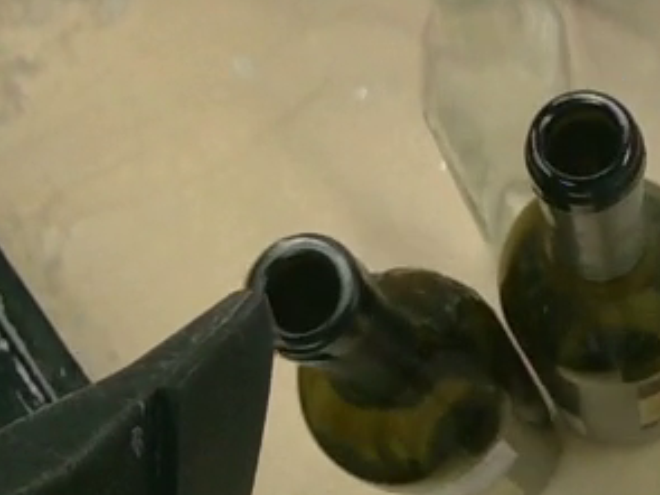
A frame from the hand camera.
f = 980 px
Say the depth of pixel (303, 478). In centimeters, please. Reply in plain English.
Along the camera's viewing axis, pixel (303, 478) is 52.1 cm out.
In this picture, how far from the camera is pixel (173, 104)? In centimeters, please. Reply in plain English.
Looking through the camera, pixel (173, 104) is about 62.4 cm away.
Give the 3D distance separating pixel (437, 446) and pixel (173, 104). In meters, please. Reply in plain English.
Taking depth into account, pixel (437, 446) and pixel (173, 104) are 0.373 m apart.
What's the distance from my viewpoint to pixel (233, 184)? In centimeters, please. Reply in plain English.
The estimated depth of pixel (233, 184) from the camera is 59.2 cm.
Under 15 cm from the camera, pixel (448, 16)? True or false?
false
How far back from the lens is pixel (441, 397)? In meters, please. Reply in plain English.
The camera is separated from pixel (441, 397) by 0.302 m.
